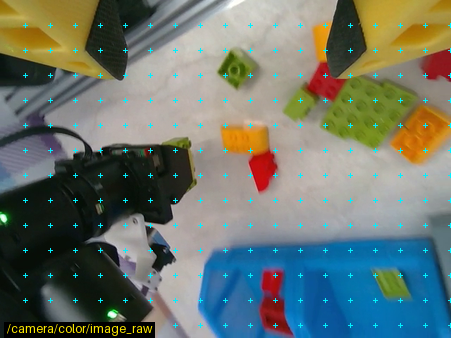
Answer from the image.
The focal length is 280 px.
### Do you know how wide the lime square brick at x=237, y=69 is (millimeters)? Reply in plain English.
Side to side, the width of the lime square brick at x=237, y=69 is about 34 mm.

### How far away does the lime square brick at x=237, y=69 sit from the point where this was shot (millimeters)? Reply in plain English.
The range from the camera to the lime square brick at x=237, y=69 is 311 mm.

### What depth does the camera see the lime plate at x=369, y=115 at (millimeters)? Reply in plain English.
The lime plate at x=369, y=115 appears at a camera distance of 273 mm.

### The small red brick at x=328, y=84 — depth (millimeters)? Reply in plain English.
The small red brick at x=328, y=84 lies at roughly 276 mm from the camera.

